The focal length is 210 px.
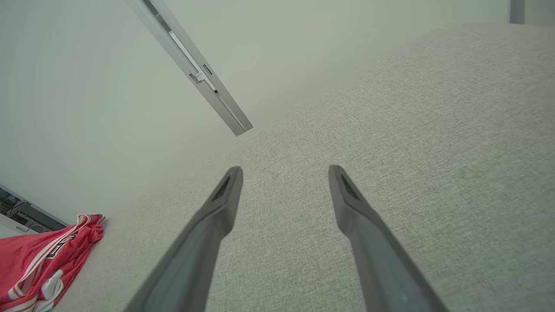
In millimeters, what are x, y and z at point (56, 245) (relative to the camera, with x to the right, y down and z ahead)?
(-434, 179, 399)

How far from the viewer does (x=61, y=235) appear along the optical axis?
1.395ft

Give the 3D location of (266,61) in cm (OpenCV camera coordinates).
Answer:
(-3.4, -29.6, 67.2)

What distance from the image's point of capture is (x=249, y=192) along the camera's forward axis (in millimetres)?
290

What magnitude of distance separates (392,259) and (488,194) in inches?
6.07

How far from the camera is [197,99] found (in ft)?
2.38

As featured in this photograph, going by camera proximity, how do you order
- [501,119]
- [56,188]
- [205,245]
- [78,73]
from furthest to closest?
1. [56,188]
2. [78,73]
3. [501,119]
4. [205,245]

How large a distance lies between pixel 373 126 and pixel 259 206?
6.76 inches

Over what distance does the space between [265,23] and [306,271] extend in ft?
2.13

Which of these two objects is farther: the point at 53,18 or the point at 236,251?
the point at 53,18

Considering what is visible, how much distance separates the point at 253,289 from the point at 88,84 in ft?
2.69

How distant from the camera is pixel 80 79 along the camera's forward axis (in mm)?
650

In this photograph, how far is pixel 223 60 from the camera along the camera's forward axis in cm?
66.4

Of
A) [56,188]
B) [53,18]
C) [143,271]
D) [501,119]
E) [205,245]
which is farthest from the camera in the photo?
[56,188]

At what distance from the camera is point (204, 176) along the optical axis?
398mm

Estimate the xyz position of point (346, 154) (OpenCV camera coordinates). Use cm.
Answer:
(8.2, 0.0, 25.1)

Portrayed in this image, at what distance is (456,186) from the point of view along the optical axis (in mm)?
169

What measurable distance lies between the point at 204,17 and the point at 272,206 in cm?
59.8

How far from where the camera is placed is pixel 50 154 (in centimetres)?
78.1

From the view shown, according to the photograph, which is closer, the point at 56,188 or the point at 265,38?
the point at 265,38

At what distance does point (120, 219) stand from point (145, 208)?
0.315 feet

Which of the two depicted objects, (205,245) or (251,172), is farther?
(251,172)

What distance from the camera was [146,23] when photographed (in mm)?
588
